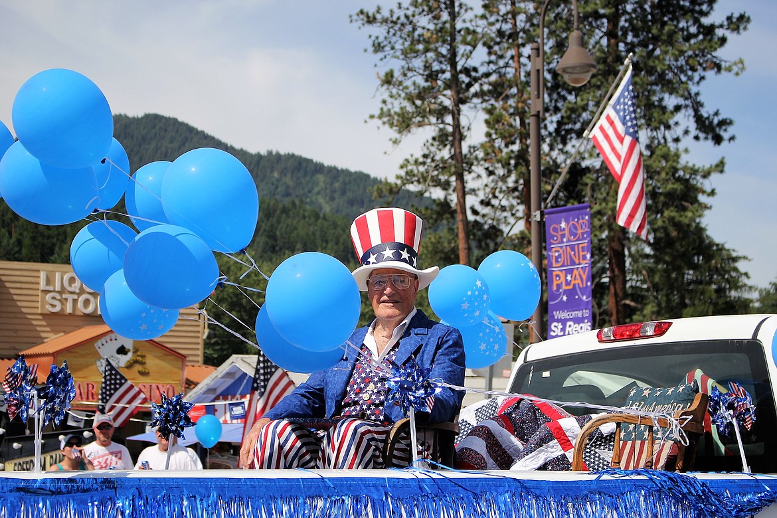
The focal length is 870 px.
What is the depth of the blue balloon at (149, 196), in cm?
438.3
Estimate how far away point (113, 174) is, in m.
4.188
